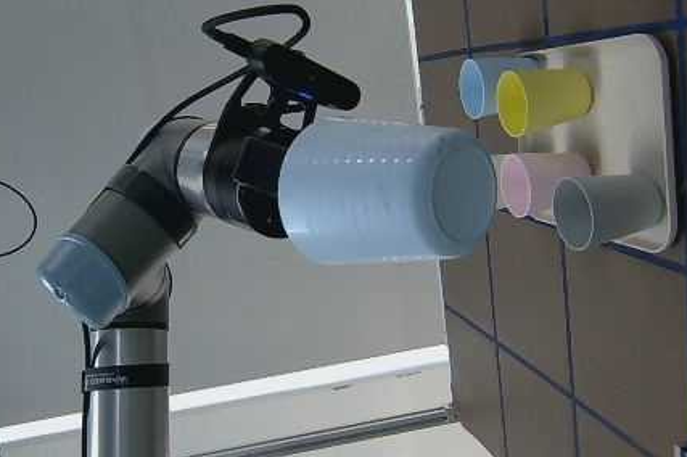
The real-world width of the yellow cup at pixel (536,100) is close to 6.5 centimeters.
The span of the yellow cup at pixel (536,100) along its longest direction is 10.1 centimeters.
